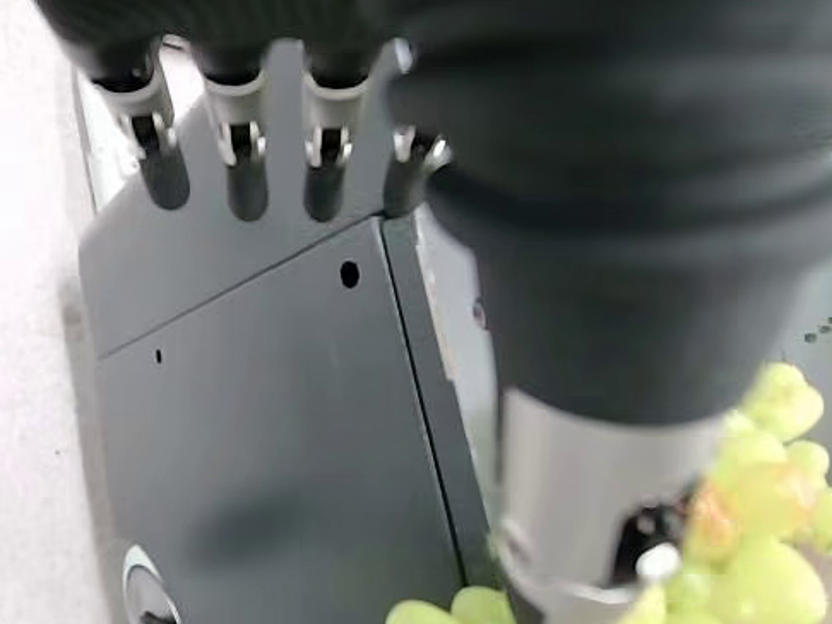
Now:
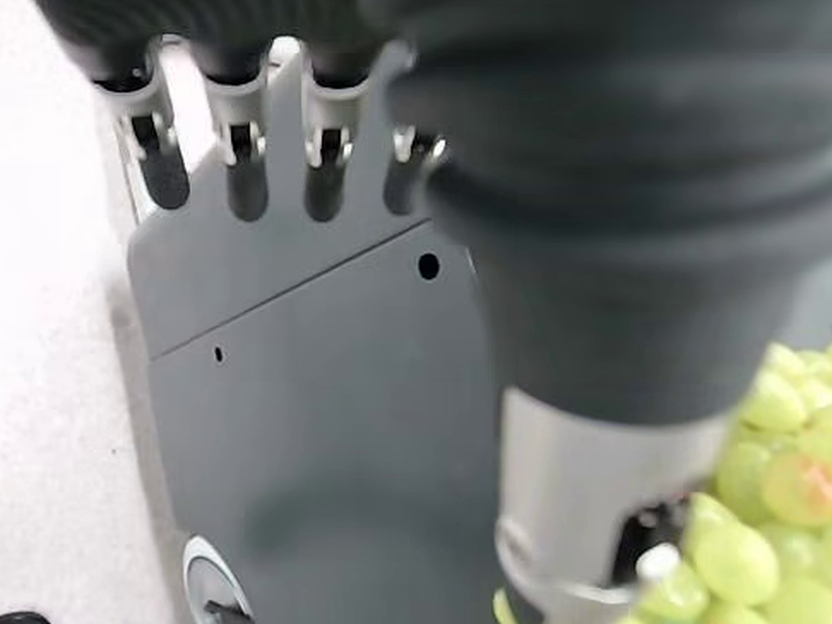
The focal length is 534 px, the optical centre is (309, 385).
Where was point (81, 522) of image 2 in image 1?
[17, 524]
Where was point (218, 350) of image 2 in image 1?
[158, 352]
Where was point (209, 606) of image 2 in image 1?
[145, 617]
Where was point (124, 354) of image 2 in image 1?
[74, 352]
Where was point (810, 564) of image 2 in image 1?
[707, 598]
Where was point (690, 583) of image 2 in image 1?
hidden
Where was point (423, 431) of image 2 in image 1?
[342, 443]
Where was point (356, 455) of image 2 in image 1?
[281, 466]
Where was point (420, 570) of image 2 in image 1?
[336, 587]
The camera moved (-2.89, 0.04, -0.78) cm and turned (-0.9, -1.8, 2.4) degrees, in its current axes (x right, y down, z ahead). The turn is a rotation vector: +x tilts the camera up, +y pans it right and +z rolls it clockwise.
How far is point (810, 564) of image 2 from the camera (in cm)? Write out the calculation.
In image 1: (707, 598)
Lens distortion: small
Corrected for the turn = (707, 598) rotated by (0.9, 1.8, -2.4) degrees = (740, 576)
Disparity in x = 740 - 810 = -70 px
Pixels from centre = 740 - 309 = 431 px
Depth = (focal length × move right - pixels from centre × move ahead) / disparity = (534 × (-2.89) - 431 × (-0.78)) / (-70) = (-1543.26 - (-336.18)) / (-70) = -1207.08 / (-70) = 17.2 cm
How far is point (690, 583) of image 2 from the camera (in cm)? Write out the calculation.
In image 1: hidden, so can't triangulate
Estimated depth ≈ 15.8 cm
